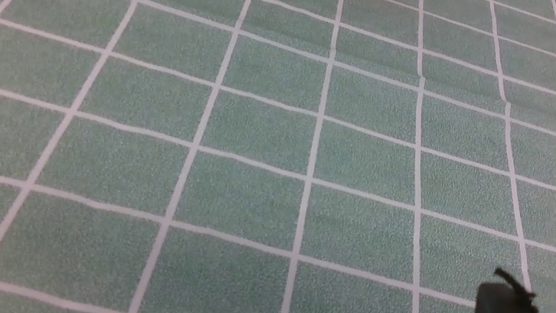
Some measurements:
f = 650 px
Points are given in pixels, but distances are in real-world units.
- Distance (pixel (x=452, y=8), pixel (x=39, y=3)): 23.7 centimetres
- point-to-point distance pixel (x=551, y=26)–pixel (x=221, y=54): 23.6 centimetres
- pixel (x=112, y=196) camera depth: 24.1 centimetres
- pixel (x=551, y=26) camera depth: 41.9 centimetres
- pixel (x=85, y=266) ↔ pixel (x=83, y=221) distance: 1.9 centimetres
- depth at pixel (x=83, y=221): 23.1 centimetres
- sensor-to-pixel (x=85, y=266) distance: 21.9 centimetres
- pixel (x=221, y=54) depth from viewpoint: 31.2 centimetres
